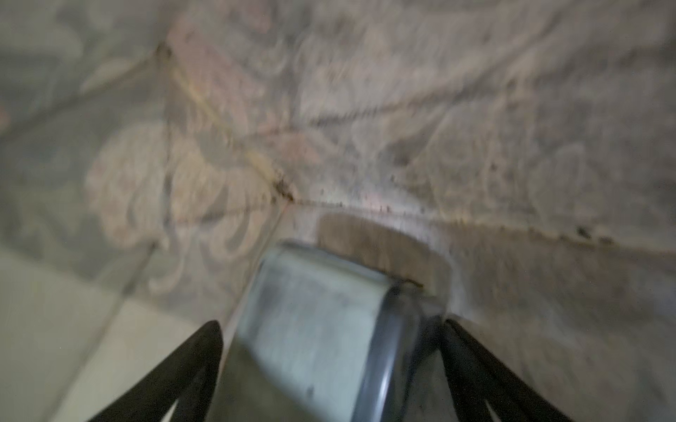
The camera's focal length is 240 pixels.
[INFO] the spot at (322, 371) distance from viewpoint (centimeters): 7.8
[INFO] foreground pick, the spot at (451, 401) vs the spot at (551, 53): spot at (551, 53)
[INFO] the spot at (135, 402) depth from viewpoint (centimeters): 5.6
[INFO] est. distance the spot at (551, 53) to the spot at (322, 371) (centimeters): 10.5
